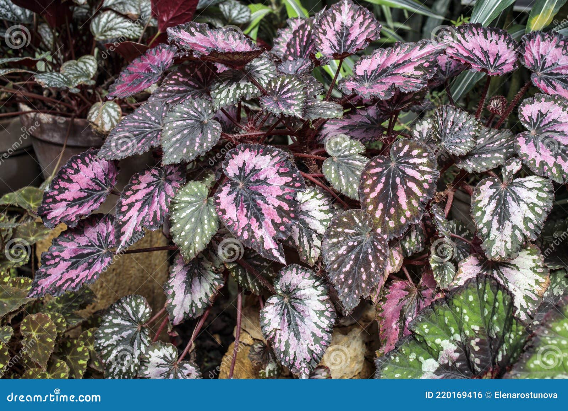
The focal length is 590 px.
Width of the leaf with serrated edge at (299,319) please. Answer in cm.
Something like 10.4 cm.
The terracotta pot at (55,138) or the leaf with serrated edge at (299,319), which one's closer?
The leaf with serrated edge is closer.
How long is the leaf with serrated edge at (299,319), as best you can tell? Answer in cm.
15.6 cm or so.
